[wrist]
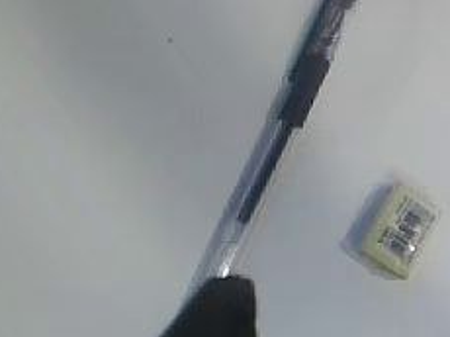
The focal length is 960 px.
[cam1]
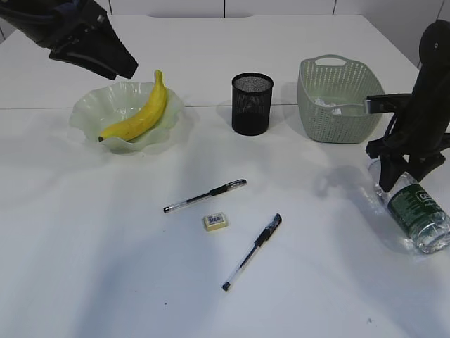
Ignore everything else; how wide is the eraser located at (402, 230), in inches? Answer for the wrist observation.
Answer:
0.9
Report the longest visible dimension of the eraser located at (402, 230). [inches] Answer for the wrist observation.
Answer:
1.3
